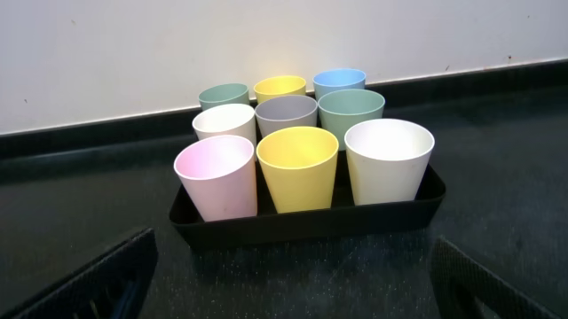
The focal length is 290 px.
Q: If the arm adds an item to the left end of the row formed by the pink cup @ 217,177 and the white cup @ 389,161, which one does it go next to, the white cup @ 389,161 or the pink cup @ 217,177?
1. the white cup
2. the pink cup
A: 2
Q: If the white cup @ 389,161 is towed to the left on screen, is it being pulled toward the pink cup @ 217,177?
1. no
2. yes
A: 2
